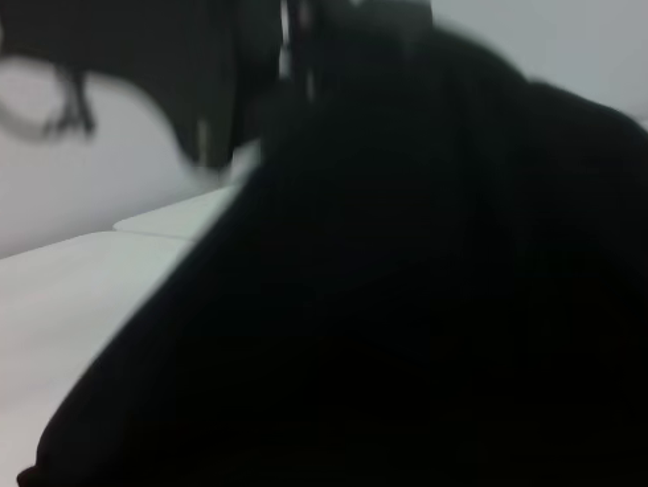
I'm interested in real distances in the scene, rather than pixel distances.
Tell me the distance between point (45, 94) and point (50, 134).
I'd say 4.1 centimetres.
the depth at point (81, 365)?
Close to 49.4 centimetres.
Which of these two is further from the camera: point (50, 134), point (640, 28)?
Point (640, 28), it's more distant.
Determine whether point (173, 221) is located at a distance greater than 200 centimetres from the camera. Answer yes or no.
No
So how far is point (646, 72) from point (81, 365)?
Looks like 81.4 centimetres.
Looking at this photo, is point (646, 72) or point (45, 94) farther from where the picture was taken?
Farther: point (646, 72)
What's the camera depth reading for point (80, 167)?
Close to 88.1 centimetres.
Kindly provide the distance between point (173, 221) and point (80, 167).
approx 11.9 centimetres
